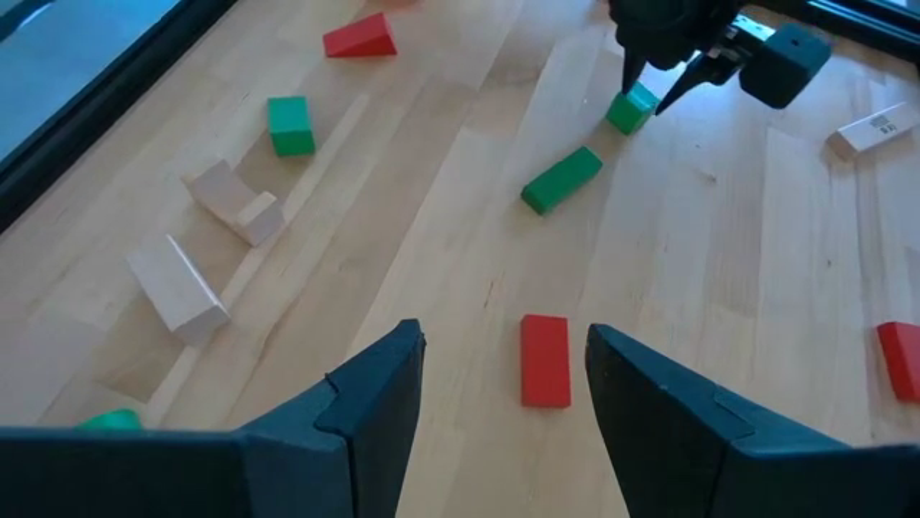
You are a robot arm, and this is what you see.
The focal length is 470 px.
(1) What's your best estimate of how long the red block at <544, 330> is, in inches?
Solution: The real-world length of the red block at <544, 330> comes to approximately 2.5 in.
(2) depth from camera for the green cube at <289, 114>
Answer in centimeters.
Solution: In camera coordinates, the green cube at <289, 114> has a depth of 36.9 cm.
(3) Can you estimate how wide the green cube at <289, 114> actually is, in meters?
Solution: The width across the green cube at <289, 114> works out to 0.030 m.
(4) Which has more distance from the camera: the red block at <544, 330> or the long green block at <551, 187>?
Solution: Checking the long green block at <551, 187> against the red block at <544, 330>, the farther from the camera turns out to be the long green block.
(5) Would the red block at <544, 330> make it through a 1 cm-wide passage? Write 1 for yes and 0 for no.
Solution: 0
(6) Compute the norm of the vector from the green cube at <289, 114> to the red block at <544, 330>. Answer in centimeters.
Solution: A string stretched from the green cube at <289, 114> to the red block at <544, 330> would measure 26.0 cm.
